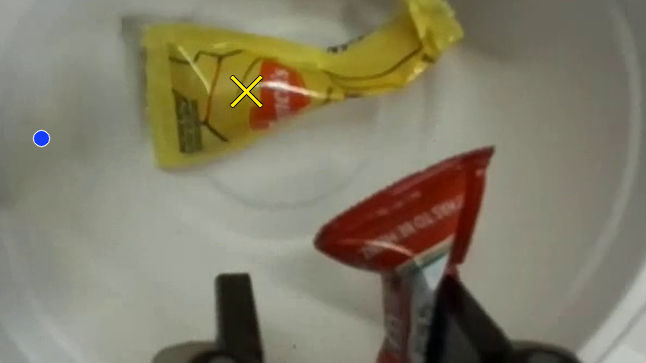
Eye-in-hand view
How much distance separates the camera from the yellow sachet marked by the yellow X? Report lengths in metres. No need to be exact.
approximately 0.18 meters
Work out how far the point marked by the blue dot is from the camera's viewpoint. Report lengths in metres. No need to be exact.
approximately 0.17 meters
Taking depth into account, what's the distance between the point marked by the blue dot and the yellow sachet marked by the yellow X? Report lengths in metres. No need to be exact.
approximately 0.05 meters
